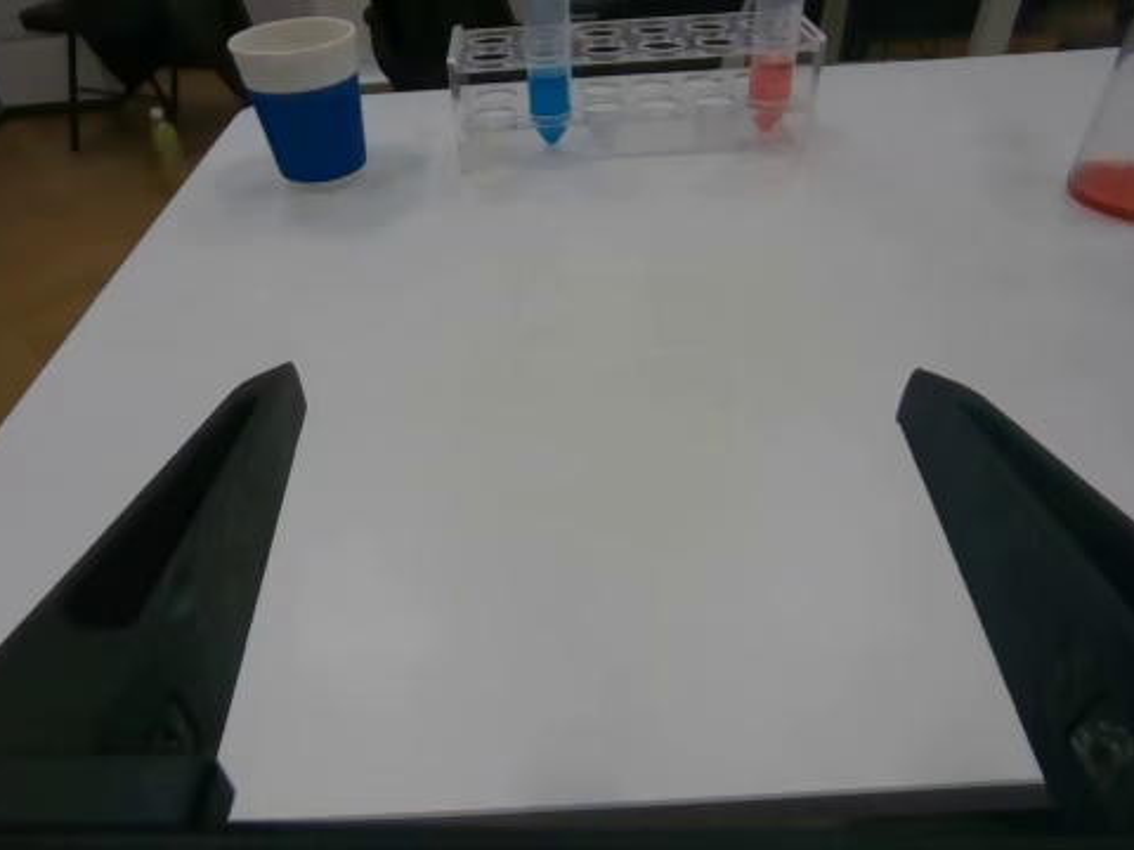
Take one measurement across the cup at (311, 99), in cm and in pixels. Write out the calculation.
Real size ≈ 6.6 cm
Edges: (257, 117), (358, 84)
Size in the image = √((358 − 257)² + (117 − 84)²) = 106 px
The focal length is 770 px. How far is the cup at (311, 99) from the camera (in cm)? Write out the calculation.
Distance from the camera = focal length × real size ÷ size in the image = 770 × 6.6 ÷ 106 = 47.9 cm
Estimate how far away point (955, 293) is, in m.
0.383
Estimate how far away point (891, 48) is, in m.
2.839
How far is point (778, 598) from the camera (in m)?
0.259
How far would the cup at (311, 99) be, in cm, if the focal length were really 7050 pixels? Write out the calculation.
Distance from the camera = focal length × real size ÷ size in the image = 7050 × 6.6 ÷ 106 = 439.0 cm
